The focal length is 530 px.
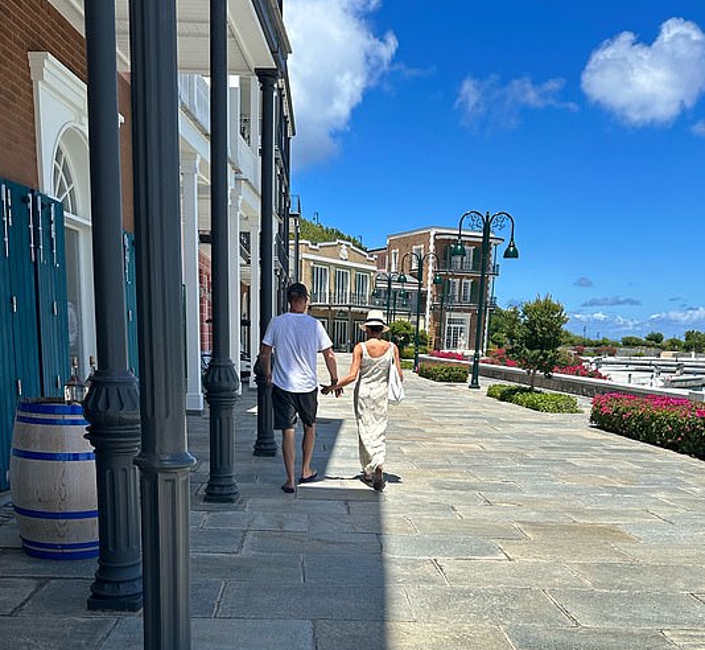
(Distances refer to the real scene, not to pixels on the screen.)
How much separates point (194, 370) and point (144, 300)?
7.44 metres

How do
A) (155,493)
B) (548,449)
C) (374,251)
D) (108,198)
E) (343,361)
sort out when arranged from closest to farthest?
(155,493) < (108,198) < (548,449) < (343,361) < (374,251)

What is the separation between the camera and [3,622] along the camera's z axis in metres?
2.60

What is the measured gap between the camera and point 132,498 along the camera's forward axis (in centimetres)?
281

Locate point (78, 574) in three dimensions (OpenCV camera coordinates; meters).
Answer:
(-1.66, 1.50, 3.14)

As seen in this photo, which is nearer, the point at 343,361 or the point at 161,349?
the point at 161,349

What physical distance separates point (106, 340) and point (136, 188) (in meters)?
1.08

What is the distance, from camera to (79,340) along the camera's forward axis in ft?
20.8

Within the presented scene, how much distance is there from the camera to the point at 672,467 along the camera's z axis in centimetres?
696

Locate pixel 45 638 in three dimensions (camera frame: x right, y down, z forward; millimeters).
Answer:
(-1470, 1502, 2478)

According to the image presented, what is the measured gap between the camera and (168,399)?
192cm

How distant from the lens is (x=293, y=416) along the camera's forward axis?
496 cm

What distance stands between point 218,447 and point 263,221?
2609 mm

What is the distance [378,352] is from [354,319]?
42535 millimetres

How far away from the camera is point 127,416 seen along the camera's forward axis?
2654 millimetres

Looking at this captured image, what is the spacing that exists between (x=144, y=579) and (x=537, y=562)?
9.13 ft

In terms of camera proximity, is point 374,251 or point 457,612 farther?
point 374,251

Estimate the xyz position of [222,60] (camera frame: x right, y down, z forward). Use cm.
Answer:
(-106, -215, 436)

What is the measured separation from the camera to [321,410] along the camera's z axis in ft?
36.7

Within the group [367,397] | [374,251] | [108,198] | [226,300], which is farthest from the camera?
[374,251]

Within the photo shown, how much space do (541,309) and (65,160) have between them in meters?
10.7

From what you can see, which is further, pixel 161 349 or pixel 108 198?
pixel 108 198

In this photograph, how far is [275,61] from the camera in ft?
19.5
